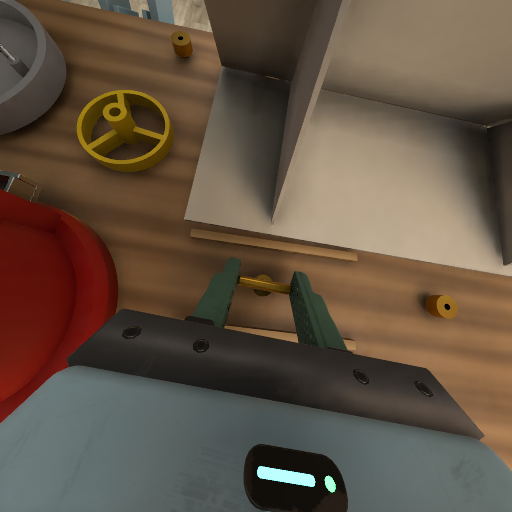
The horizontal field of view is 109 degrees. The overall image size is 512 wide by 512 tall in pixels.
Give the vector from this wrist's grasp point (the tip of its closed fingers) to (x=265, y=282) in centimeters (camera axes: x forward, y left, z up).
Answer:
(-1.2, 0.0, -0.4)

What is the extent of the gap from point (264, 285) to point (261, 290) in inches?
0.57

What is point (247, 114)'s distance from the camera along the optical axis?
0.661 ft

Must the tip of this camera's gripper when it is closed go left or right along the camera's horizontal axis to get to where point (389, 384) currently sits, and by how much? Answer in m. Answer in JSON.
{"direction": "right", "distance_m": 0.034}

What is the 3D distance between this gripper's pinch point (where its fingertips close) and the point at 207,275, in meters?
0.055

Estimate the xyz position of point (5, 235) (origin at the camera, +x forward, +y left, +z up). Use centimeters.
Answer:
(10.6, 14.6, 1.2)

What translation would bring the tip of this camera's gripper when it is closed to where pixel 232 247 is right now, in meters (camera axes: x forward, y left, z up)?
(0.023, 0.030, 0.024)

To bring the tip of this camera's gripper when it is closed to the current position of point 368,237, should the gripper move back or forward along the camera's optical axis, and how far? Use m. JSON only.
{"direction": "forward", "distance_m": 0.034}

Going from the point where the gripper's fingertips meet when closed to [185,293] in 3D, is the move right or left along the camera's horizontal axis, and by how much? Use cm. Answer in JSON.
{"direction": "left", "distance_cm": 7.1}

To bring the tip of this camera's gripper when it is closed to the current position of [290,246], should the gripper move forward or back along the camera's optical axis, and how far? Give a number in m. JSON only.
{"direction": "forward", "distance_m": 0.020}

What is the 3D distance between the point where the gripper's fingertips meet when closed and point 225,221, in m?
0.066

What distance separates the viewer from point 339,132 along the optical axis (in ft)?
0.681

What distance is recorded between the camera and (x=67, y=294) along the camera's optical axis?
0.130 metres

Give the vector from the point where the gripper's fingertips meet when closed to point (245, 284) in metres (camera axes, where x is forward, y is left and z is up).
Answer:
(-0.014, 0.016, -0.006)

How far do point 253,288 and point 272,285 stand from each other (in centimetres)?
1.7

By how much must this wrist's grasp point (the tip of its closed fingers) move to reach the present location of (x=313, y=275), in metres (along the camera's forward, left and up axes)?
(0.025, -0.048, -0.003)

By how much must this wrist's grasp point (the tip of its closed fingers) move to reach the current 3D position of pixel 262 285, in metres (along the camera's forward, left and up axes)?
(-0.013, 0.003, -0.006)

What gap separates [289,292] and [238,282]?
4.0 cm

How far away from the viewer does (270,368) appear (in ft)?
0.174

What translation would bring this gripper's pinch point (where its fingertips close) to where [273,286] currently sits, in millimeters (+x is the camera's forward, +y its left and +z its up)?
(-13, -6, -7)
